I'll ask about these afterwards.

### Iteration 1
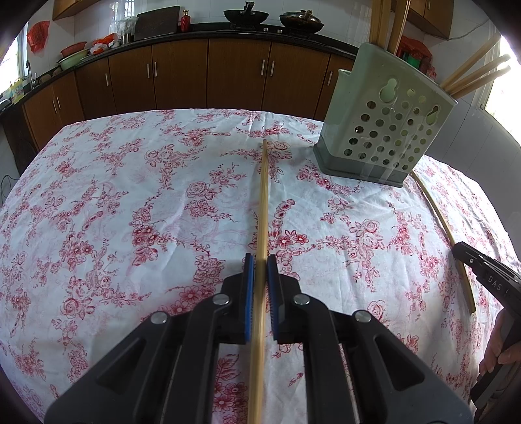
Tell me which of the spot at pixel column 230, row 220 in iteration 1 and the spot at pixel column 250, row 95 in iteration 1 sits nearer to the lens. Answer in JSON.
{"answer": "spot at pixel column 230, row 220 in iteration 1"}

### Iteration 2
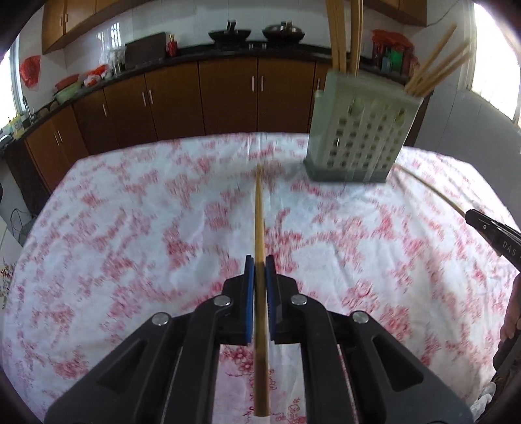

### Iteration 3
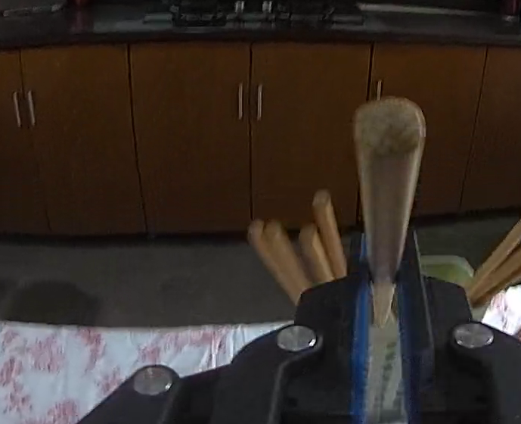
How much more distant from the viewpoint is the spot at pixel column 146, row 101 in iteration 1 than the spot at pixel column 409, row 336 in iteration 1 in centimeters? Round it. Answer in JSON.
{"answer_cm": 98}

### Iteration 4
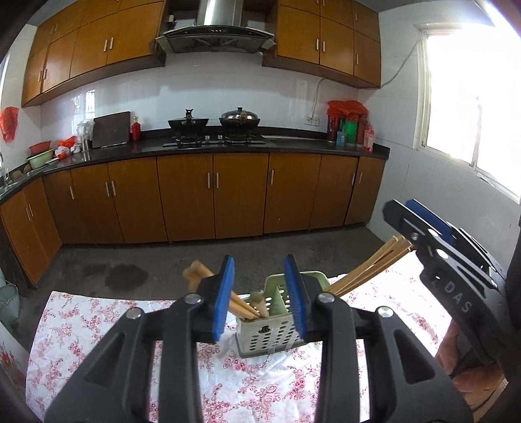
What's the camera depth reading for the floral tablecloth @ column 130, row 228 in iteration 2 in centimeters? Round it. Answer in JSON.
{"answer_cm": 19}
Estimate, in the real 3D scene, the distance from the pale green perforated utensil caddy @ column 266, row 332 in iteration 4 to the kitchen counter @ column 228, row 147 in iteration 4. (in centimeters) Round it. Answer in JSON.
{"answer_cm": 115}
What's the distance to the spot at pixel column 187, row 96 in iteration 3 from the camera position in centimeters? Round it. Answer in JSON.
{"answer_cm": 136}
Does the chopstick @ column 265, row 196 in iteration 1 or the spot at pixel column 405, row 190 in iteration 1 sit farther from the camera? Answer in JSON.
{"answer": "spot at pixel column 405, row 190 in iteration 1"}
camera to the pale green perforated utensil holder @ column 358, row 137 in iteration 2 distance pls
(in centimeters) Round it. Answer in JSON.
{"answer_cm": 20}
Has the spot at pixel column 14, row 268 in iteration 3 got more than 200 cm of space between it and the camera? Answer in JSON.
{"answer": false}
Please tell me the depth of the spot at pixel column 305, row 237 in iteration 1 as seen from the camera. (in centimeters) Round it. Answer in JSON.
{"answer_cm": 15}
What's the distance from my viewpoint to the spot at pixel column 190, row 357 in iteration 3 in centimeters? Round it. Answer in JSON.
{"answer_cm": 44}
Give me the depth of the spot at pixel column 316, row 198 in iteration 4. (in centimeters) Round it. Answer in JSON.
{"answer_cm": 155}
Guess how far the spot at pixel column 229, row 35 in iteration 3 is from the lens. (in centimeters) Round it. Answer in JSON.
{"answer_cm": 127}
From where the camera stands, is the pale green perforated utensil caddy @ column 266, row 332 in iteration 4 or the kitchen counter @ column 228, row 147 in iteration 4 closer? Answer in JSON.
{"answer": "pale green perforated utensil caddy"}
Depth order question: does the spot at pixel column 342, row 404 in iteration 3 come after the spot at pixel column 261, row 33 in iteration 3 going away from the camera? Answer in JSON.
{"answer": false}
